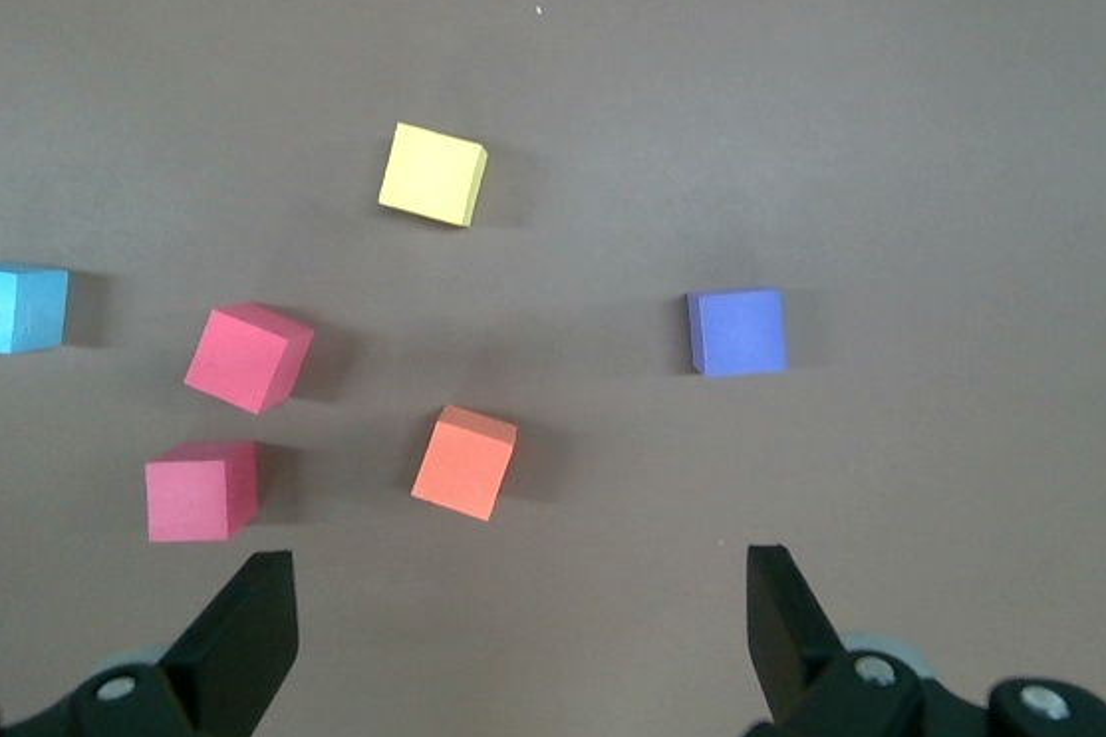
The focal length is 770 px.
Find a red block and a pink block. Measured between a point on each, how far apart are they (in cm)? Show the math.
Red block: at (473, 445), depth ~ 56.2 cm
Pink block: at (247, 362), depth ~ 55.9 cm
Gap in the image plane ~ 17.6 cm
Depth gap = 56.2 - 55.9 = 0.3 cm
Distance = sqrt(gap in the image plane**2 + depth gap**2) = sqrt(17.6**2 + 0.3**2) = 17.6 cm
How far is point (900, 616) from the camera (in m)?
0.630
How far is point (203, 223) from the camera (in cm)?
61.5
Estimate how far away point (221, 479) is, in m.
0.561
